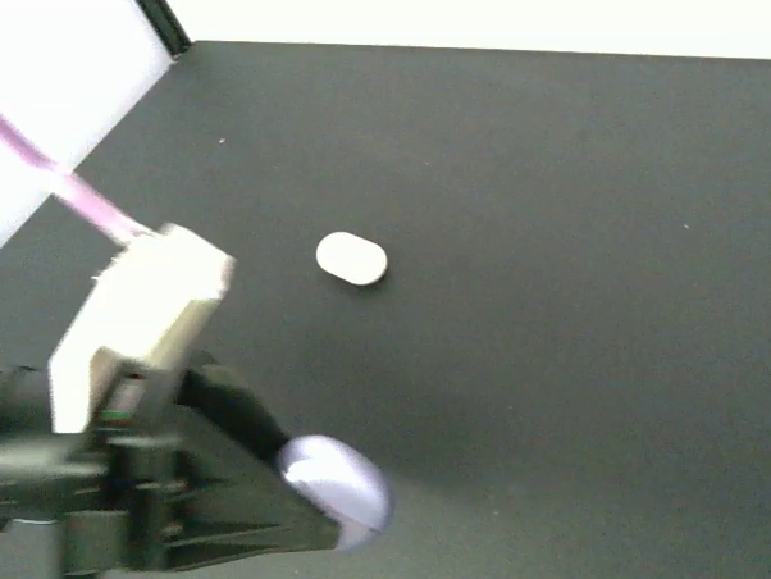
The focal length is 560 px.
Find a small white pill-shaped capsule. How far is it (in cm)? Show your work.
Location: (352, 259)
Endpoints: (342, 278), (360, 238)
Span in pixels = √((360 - 342)² + (278 - 238)²) = 44 px
Actual span ≈ 3.8 cm
Depth = focal length × actual span / span in pixels = 560 × 3.8 / 44 = 48.4 cm
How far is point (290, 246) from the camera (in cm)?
52.9
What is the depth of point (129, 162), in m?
0.675
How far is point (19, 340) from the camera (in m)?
0.544
